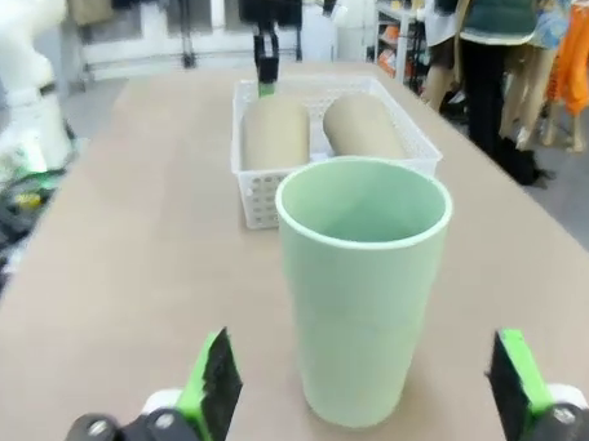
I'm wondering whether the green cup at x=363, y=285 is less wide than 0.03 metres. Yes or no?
No
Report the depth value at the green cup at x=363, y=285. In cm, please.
Around 20.8 centimetres
